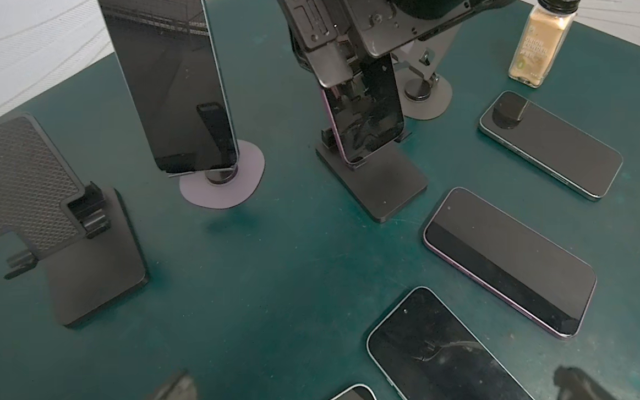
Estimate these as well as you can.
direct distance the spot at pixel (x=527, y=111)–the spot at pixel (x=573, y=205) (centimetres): 11.7
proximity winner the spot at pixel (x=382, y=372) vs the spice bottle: spot at pixel (x=382, y=372)
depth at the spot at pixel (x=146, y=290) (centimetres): 35.2
